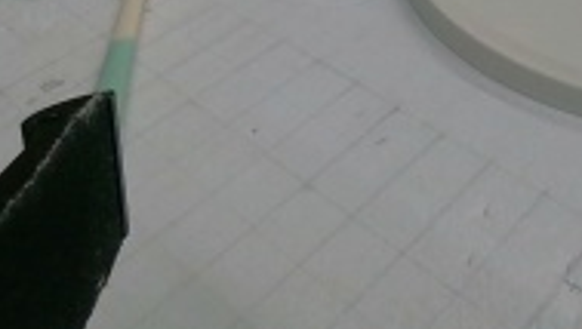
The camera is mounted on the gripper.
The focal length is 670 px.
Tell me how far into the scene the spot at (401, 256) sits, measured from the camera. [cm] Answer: 20.0 centimetres
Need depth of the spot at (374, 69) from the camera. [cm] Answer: 25.6 centimetres
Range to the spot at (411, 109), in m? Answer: 0.240 metres
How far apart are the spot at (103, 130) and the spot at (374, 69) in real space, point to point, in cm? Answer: 17.5 centimetres
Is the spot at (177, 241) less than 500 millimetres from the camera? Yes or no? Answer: yes
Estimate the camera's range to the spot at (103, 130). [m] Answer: 0.094 metres
